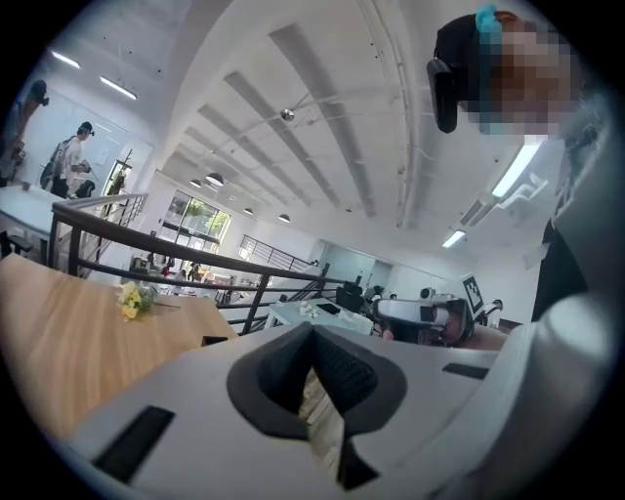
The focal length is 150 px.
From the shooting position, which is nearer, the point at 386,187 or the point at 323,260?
the point at 386,187

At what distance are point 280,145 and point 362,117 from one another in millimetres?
2400

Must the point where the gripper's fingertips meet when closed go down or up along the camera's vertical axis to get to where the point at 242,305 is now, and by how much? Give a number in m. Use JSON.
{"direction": "down", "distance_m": 0.490}

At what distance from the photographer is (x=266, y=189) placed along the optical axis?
6.08 meters

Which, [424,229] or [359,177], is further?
[424,229]

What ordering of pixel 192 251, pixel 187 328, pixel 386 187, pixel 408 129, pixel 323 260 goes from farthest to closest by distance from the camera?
pixel 323 260 → pixel 386 187 → pixel 408 129 → pixel 192 251 → pixel 187 328

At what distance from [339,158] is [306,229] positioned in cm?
349.3

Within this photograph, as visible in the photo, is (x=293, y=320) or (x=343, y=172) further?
(x=343, y=172)

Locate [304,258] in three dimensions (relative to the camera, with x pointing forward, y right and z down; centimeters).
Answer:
(612.6, -27.9, 50.3)

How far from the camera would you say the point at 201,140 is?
3596mm

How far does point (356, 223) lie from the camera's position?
561.1 centimetres

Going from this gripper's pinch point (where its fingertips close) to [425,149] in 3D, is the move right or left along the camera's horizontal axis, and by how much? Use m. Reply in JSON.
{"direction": "right", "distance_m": 1.887}

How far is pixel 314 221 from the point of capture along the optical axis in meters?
6.33

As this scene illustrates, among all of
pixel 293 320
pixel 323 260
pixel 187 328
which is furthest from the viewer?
pixel 323 260

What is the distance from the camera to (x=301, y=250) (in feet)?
20.43

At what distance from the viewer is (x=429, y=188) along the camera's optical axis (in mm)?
2615

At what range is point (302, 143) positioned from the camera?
10.906 ft

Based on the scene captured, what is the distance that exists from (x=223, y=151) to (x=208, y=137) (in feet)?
2.45

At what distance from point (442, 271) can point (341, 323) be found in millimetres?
4806

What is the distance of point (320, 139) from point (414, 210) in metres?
3.17

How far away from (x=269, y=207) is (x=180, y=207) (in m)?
4.34

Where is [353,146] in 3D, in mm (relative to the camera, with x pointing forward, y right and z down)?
(2731, 898, -2121)

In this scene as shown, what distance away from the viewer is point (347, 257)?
5747 mm

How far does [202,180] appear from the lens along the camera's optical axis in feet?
18.53

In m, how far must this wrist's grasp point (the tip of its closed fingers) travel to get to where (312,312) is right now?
1.23

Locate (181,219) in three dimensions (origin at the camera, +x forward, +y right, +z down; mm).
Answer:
(5567, -6104, -1277)

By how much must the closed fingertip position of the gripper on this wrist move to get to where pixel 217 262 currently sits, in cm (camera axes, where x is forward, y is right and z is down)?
(82.5, -66.7, 5.9)
